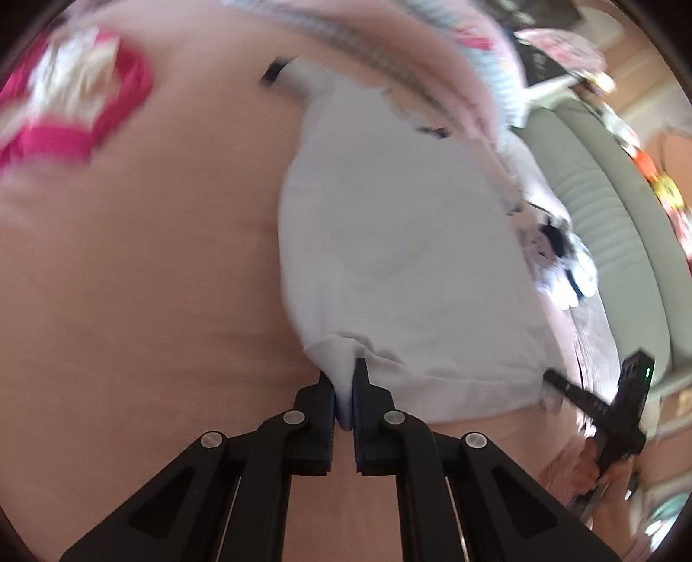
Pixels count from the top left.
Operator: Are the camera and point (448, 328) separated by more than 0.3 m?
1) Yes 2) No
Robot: 2) No
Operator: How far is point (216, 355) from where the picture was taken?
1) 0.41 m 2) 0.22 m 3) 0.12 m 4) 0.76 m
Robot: 3) 0.12 m
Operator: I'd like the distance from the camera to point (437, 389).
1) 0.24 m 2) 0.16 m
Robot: 2) 0.16 m
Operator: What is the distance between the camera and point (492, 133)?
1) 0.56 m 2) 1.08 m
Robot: 1) 0.56 m
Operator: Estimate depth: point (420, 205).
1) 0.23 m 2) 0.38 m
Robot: 1) 0.23 m
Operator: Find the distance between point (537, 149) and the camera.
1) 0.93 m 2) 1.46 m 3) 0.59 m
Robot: 1) 0.93 m
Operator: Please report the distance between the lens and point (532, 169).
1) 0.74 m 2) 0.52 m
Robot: 1) 0.74 m
